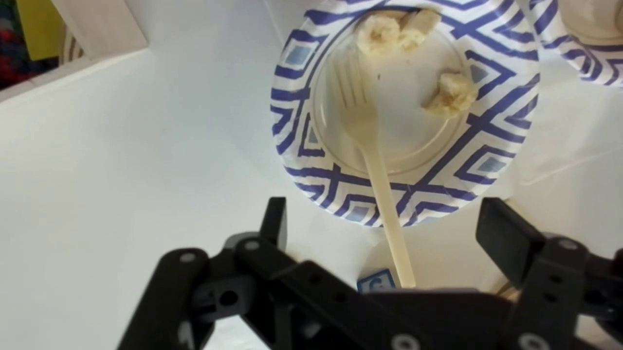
- true distance the spot at <558, 185> to the patterned bowl at <292, 109>: 20.7 centimeters.
- depth of the lettered block at <376, 281>: 28.3 centimeters.
- additional distance the spot at <4, 334> beyond the patterned bowl at <292, 109>: 8.7 centimeters.
- spatial distance the lettered block at <376, 281> to the spot at <223, 107>: 17.6 centimeters.
- depth reading for the spot at <558, 185>: 26.3 centimeters.
